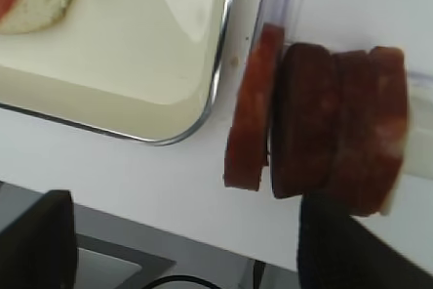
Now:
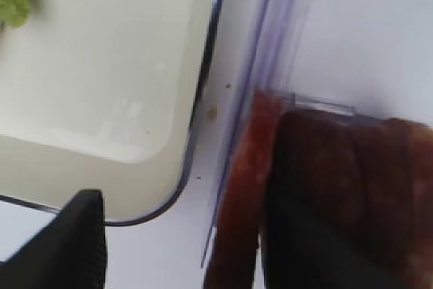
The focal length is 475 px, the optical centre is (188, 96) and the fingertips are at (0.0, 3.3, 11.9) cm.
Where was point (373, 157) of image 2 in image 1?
[351, 65]
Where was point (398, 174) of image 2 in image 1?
[367, 73]
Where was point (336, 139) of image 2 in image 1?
[323, 55]
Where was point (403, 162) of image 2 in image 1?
[371, 66]
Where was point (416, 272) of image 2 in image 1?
[379, 140]
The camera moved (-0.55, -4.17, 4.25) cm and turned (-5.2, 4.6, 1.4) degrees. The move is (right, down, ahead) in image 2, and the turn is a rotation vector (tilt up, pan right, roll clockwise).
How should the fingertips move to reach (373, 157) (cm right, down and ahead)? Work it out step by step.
Same point in image 1: (351, 65)
Lens distortion: small
Without the rotation = (351, 65) rotated by (5.2, -4.6, -1.4) degrees = (310, 19)
Shift in y = 19 − 157 = -138 px
Pixels from centre = 19 − 96 = -77 px
Depth = (focal length × move down − pixels from centre × move ahead) ÷ shift = (475 × (-4.17) − (-77) × 4.25) ÷ (-138) = (-1980.75 − (-327.25)) ÷ (-138) = -1653.5 ÷ (-138) = 12.0 cm
Right of the camera = (x − centre x) × depth ÷ focal length = (373 − 188) × 12.0 ÷ 475 = 4.7 cm
Down from the camera = (y − centre y) × depth ÷ focal length = (157 − 96) × 12.0 ÷ 475 = 1.5 cm
Offset = (right, down, depth) − fingertips = (4.7, 1.5, 12.0) − (0.0, 3.3, 11.9) = (4.7, -1.8, 0.1) cm
Between the fingers? maybe
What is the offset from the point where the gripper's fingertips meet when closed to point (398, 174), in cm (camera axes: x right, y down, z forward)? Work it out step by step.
Same point in image 1: (367, 73)
Lens distortion: small
Without the rotation = (367, 73) rotated by (5.2, -4.6, -1.4) degrees = (325, 27)
Shift in y = 27 − 174 = -147 px
Pixels from centre = 27 − 96 = -69 px
Depth = (focal length × move down − pixels from centre × move ahead) ÷ shift = (475 × (-4.17) − (-69) × 4.25) ÷ (-147) = (-1980.75 − (-293.25)) ÷ (-147) = -1687.5 ÷ (-147) = 11.5 cm
Right of the camera = (x − centre x) × depth ÷ focal length = (398 − 188) × 11.5 ÷ 475 = 5.1 cm
Down from the camera = (y − centre y) × depth ÷ focal length = (174 − 96) × 11.5 ÷ 475 = 1.9 cm
Offset = (right, down, depth) − fingertips = (5.1, 1.9, 11.5) − (0.0, 3.3, 11.9) = (5.1, -1.4, -0.4) cm
Between the fingers? no
